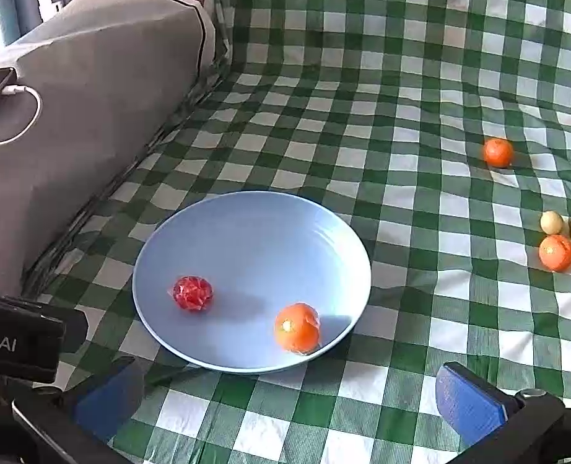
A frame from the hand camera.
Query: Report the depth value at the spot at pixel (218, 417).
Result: Estimated at 303 millimetres.
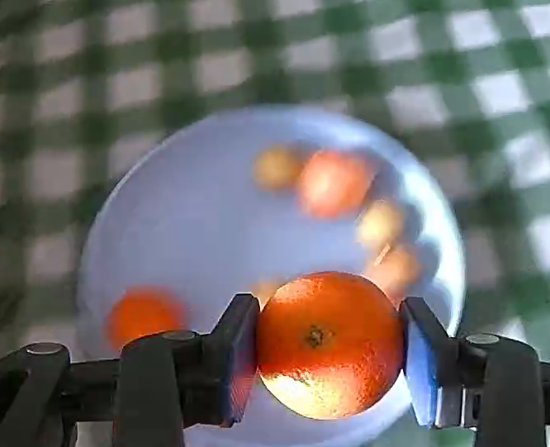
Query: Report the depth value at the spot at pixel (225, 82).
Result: Estimated at 389 millimetres.
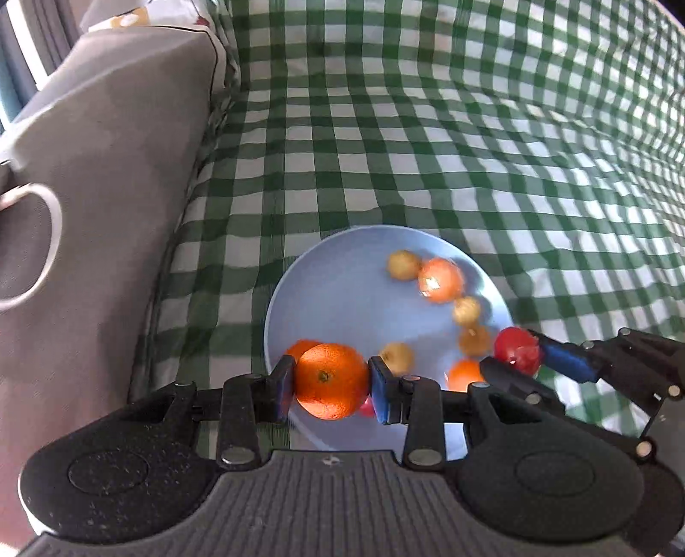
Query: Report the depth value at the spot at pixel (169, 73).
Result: Estimated at 223 millimetres.
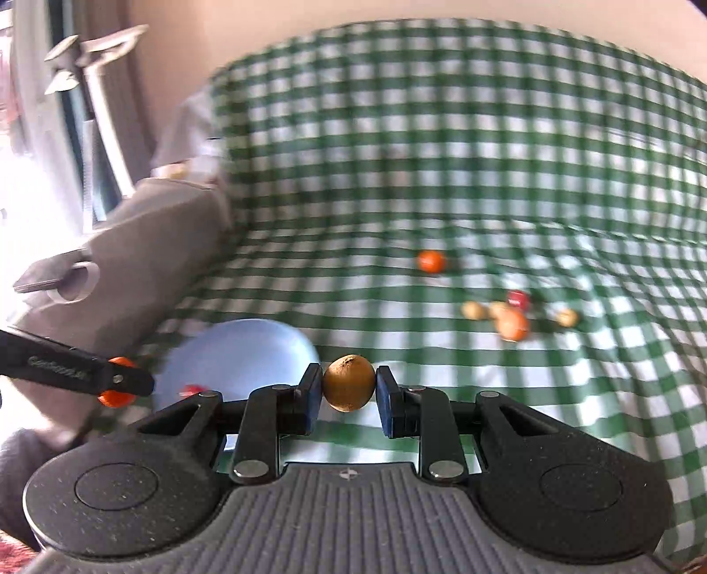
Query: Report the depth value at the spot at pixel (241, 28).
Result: Estimated at 634 millimetres.
